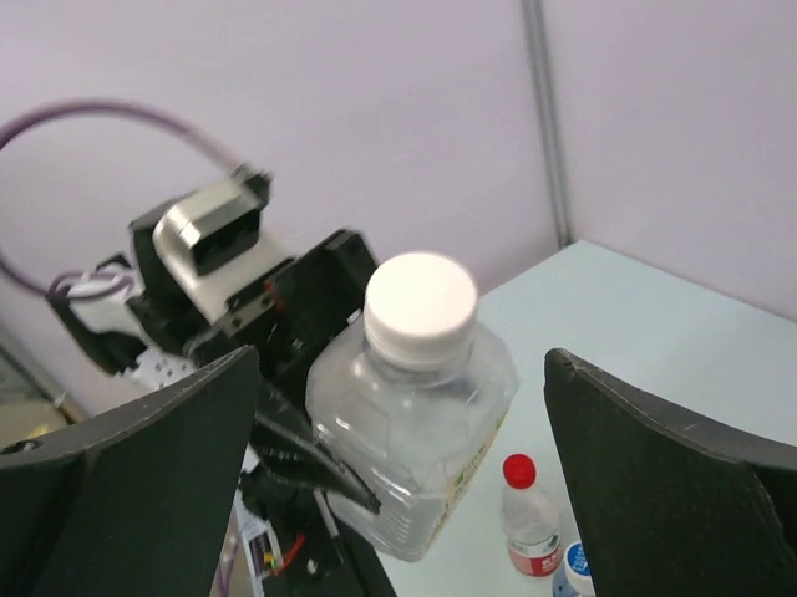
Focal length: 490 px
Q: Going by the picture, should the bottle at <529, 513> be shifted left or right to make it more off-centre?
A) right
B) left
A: A
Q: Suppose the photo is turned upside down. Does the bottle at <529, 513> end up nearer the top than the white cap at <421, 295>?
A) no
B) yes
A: B
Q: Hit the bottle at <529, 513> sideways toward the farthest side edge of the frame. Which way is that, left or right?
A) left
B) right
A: A
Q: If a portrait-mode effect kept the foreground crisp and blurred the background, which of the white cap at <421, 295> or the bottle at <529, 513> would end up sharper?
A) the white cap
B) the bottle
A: A
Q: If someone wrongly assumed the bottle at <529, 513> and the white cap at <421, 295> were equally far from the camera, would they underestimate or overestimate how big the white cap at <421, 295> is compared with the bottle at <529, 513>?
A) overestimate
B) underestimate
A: A
